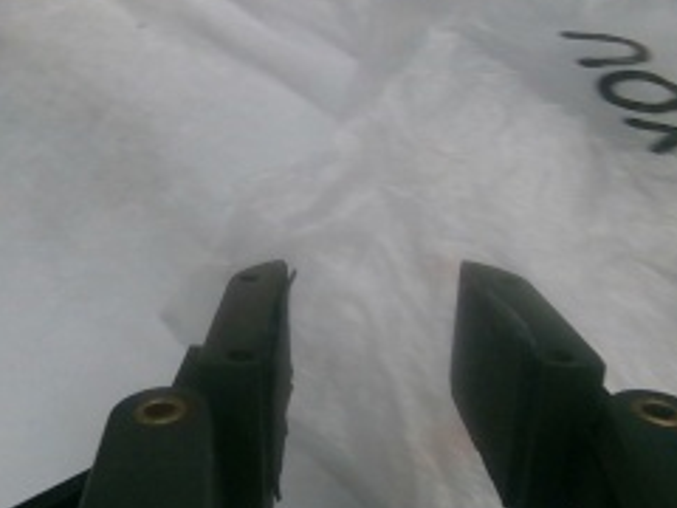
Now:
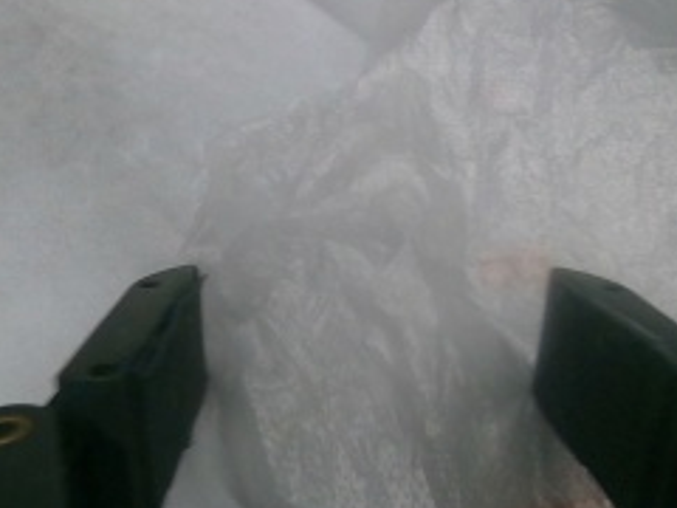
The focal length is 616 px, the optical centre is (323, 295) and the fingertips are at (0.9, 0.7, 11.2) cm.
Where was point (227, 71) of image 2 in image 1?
[239, 138]
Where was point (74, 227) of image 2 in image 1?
[132, 249]
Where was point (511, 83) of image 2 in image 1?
[448, 131]
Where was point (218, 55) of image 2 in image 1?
[231, 127]
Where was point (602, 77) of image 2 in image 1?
[512, 126]
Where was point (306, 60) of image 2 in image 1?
[297, 127]
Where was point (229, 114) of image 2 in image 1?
[242, 168]
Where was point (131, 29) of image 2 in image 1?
[164, 110]
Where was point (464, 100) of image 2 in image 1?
[414, 144]
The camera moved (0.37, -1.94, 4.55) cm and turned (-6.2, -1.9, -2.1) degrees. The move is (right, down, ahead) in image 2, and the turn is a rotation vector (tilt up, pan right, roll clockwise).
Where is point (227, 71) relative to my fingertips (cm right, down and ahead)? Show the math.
Same point in image 1: (239, 138)
Lens distortion: small
Corrected for the turn = (239, 138) rotated by (6.2, 1.9, 2.1) degrees = (264, 63)
Disparity in x = 264 − 227 = 37 px
Pixels from centre = 264 − 323 = -59 px
Depth = (focal length × move right − pixels from centre × move ahead) / disparity = (616 × 0.37 − (-59) × 4.55) / 37 = (227.92 − (-268.45)) / 37 = 496.37 / 37 = 13.4 cm
Right of the camera = (x − centre x) × depth / focal length = (227 − 323) × 13.4 / 616 = -2.1 cm
Down from the camera = (y − centre y) × depth / focal length = (71 − 295) × 13.4 / 616 = -4.9 cm
Offset = (right, down, depth) − fingertips = (-2.1, -4.9, 13.4) − (0.9, 0.7, 11.2) = (-3.0, -5.6, 2.2) cm
If I closed now, would that point be between the fingertips? no
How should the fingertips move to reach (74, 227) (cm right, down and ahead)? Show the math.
Same point in image 1: (132, 249)
Lens distortion: small
Corrected for the turn = (132, 249) rotated by (6.2, 1.9, 2.1) degrees = (155, 175)
Disparity in x = 155 − 74 = 81 px
Pixels from centre = 155 − 323 = -168 px
Depth = (focal length × move right − pixels from centre × move ahead) / disparity = (616 × 0.37 − (-168) × 4.55) / 81 = (227.92 − (-764.4)) / 81 = 992.32 / 81 = 12.3 cm
Right of the camera = (x − centre x) × depth / focal length = (74 − 323) × 12.3 / 616 = -5.0 cm
Down from the camera = (y − centre y) × depth / focal length = (227 − 295) × 12.3 / 616 = -1.4 cm
Offset = (right, down, depth) − fingertips = (-5.0, -1.4, 12.3) − (0.9, 0.7, 11.2) = (-5.9, -2.1, 1.1) cm
If I closed now, would that point be between the fingertips? no
